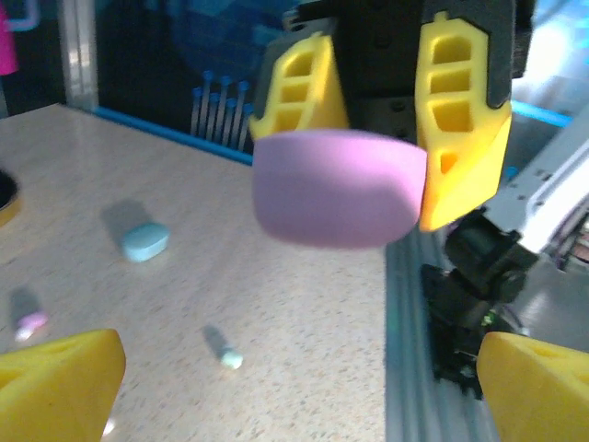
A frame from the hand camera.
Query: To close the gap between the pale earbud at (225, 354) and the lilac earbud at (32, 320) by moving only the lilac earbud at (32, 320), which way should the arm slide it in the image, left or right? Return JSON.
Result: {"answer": "right"}
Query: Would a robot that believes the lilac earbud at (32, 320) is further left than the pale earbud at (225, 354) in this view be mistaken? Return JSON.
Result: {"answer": "no"}
